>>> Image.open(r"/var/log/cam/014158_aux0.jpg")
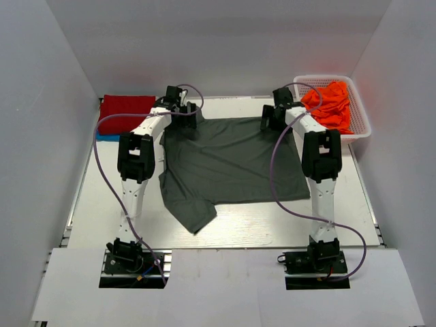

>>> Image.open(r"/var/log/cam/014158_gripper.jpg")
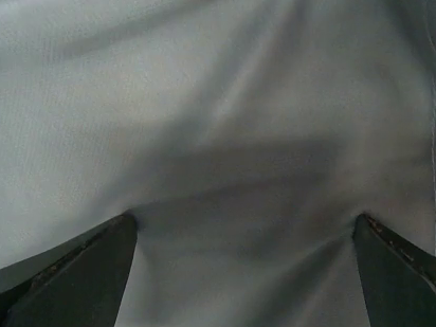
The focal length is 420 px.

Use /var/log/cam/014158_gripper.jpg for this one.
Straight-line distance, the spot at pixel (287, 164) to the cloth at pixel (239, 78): 3.2cm.
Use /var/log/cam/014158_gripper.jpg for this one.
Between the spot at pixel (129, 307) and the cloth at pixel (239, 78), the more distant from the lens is the spot at pixel (129, 307).
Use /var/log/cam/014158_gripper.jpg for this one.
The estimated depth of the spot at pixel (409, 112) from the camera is 12.7cm.
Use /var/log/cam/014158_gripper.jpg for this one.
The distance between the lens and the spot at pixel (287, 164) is 13.9cm.
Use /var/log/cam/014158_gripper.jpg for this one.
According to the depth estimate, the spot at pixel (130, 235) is 14.8cm from the camera.
